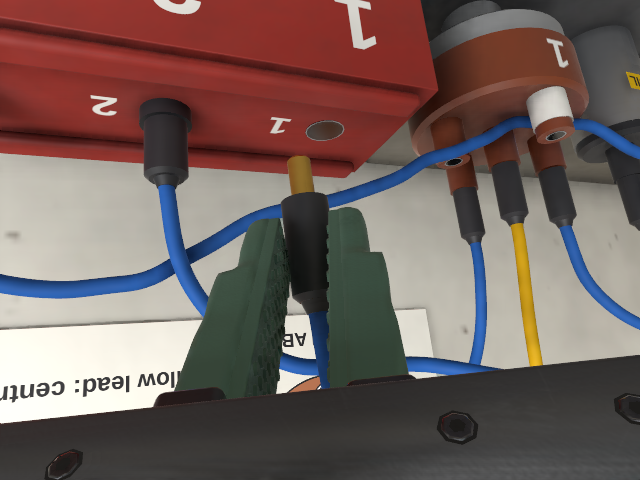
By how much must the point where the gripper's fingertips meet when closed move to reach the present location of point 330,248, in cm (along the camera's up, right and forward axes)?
(-0.2, 0.6, -2.7)

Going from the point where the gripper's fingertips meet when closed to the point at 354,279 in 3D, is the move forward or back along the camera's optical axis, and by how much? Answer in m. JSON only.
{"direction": "back", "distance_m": 0.043}

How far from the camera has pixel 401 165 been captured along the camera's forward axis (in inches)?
21.80

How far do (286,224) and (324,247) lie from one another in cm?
1.5

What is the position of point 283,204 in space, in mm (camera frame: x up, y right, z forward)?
(12, -12, 155)

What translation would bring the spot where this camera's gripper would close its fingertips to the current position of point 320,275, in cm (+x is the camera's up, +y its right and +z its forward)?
(-1.1, 0.4, -0.8)

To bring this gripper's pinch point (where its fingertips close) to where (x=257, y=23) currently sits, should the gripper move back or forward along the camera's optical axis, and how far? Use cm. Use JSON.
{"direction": "forward", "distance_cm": 4.2}

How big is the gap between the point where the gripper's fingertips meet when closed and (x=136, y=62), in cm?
9.4

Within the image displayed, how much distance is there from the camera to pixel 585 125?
29.0 cm

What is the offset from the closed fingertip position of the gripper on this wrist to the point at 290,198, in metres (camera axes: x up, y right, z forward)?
(0.014, -0.006, 0.000)

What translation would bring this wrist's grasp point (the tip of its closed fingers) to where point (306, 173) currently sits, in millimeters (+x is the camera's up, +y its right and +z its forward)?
(22, -1, 6)

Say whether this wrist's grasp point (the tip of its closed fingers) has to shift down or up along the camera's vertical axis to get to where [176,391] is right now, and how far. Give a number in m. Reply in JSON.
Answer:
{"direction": "down", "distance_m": 0.027}

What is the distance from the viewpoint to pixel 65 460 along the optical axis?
0.202 ft

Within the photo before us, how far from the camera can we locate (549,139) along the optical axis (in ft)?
0.86

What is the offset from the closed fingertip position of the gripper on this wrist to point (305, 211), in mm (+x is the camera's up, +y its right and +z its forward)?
(9, -1, -3)

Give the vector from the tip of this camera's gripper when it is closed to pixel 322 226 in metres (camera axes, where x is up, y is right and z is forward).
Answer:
(0.004, 0.004, -0.003)

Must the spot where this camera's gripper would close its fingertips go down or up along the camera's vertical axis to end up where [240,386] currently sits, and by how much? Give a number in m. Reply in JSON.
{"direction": "down", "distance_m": 0.027}

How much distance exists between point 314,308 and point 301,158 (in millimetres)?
51

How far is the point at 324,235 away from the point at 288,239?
1.2 centimetres

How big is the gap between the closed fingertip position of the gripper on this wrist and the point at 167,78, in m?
0.09
